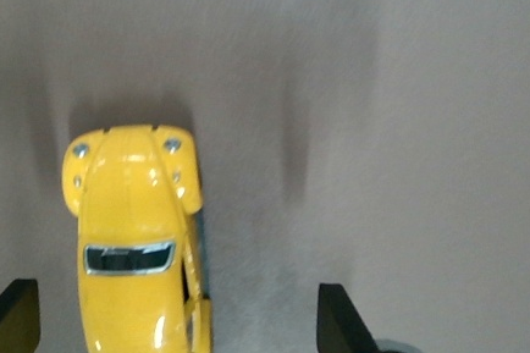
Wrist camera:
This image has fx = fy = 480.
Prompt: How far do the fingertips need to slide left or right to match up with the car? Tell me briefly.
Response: It comes to 0.013 m left.

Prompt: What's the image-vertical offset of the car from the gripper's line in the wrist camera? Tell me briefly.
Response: Shift 0.023 m up to line up.

